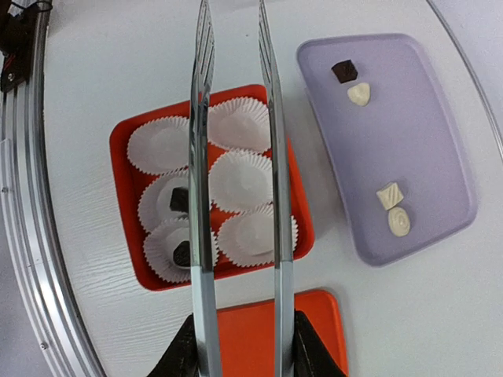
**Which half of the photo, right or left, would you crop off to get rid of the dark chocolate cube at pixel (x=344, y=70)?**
right

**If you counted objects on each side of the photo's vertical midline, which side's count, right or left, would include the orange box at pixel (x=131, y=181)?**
left

